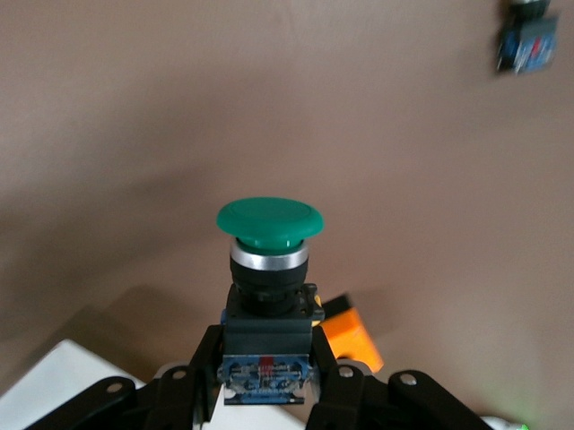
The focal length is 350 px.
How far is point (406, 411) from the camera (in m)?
0.098
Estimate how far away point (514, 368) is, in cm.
53.4
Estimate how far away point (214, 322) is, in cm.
43.9
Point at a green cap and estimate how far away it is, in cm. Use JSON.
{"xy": [269, 220], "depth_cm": 11.9}
